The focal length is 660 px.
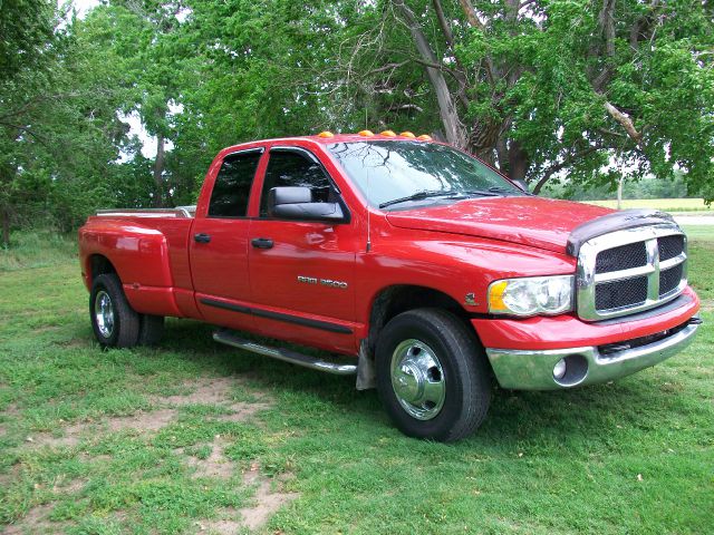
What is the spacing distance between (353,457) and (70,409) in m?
2.27

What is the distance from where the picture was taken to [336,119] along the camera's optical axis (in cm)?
1388

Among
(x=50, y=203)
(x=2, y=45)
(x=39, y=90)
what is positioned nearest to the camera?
(x=2, y=45)

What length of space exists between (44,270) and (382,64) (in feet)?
31.2

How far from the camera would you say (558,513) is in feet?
10.3

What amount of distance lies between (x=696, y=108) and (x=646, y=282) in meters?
8.24

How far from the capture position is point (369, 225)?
4.34 metres

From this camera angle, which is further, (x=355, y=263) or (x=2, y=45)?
(x=2, y=45)

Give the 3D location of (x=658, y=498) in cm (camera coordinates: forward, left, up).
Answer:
(320, -146, -112)

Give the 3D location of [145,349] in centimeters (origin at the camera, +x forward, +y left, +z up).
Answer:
(664, 212, -82)

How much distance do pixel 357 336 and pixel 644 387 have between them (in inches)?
86.7

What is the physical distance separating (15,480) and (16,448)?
53cm

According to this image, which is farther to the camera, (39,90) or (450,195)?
(39,90)

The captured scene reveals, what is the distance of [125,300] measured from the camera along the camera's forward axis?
260 inches

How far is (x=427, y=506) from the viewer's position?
323 centimetres

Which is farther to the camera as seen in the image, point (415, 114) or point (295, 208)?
point (415, 114)

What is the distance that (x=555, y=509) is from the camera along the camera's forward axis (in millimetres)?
3154

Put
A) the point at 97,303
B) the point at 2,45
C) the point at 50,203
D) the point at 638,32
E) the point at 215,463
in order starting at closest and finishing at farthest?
the point at 215,463
the point at 97,303
the point at 2,45
the point at 638,32
the point at 50,203

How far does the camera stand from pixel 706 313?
24.9ft

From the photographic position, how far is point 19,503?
3412 millimetres

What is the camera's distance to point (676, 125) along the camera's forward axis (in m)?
11.1

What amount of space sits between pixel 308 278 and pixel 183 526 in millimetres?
1974

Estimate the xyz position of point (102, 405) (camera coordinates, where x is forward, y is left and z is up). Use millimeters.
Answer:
(4906, 1884, -1018)
